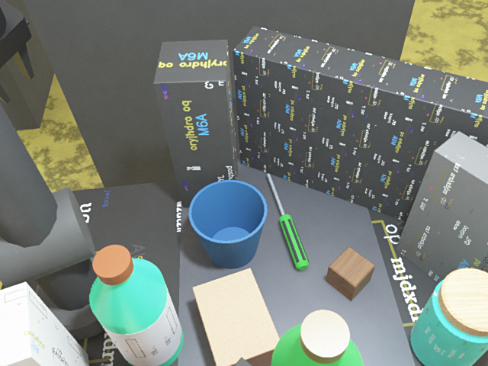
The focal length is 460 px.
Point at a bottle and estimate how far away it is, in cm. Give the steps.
Position in the image: (135, 308)
Edges: (98, 320), (169, 294)
Size in pixels = sqrt((169 - 98)^2 + (320 - 294)^2) = 76 px
True size ≈ 6.4 cm
Depth = focal length * true size / size in pixels = 460 * 6.4 / 76 = 38.7 cm
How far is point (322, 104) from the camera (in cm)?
51.0
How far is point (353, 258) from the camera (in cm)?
51.3
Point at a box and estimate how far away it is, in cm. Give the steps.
Position in the image: (236, 320)
Edges: (206, 334), (268, 313)
Size in pixels = sqrt((268 - 206)^2 + (334 - 313)^2) = 65 px
True size ≈ 6.5 cm
Depth = focal length * true size / size in pixels = 460 * 6.5 / 65 = 46.0 cm
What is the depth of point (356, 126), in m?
0.510
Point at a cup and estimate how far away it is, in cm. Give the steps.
Position in the image: (229, 221)
Edges: (213, 261), (236, 181)
Size in pixels = sqrt((236 - 213)^2 + (261 - 181)^2) = 83 px
True size ≈ 9.8 cm
Depth = focal length * true size / size in pixels = 460 * 9.8 / 83 = 54.3 cm
